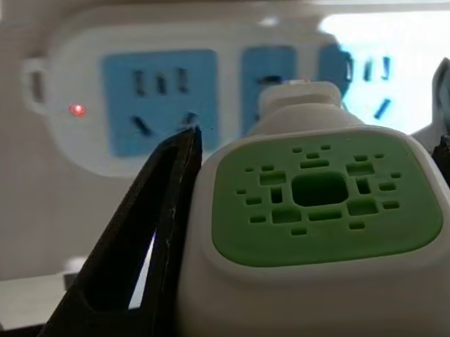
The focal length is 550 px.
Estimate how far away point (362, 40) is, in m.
0.206
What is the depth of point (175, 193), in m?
0.100
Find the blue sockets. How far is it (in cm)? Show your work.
Pixel: (158, 100)
Edges: (106, 106), (216, 98)
Apparent span = sqrt((216 - 106)^2 + (106 - 98)^2) = 110 px
Physical span ≈ 4.0 cm
Depth = focal length * physical span / apparent span = 550 * 4.0 / 110 = 20.0 cm
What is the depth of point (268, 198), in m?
0.084
